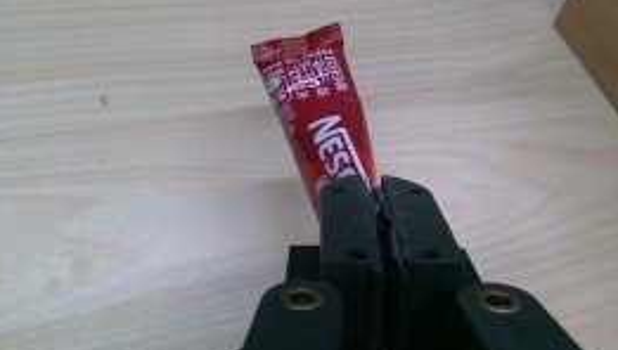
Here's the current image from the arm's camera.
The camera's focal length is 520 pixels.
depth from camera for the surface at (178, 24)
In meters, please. Roughly 0.220 m.
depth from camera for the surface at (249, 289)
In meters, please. Roughly 0.152 m.
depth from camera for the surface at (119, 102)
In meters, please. Roughly 0.193 m.
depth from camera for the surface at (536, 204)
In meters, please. Roughly 0.175 m.
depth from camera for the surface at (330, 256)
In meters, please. Roughly 0.079 m.
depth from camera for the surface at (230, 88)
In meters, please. Roughly 0.200 m.
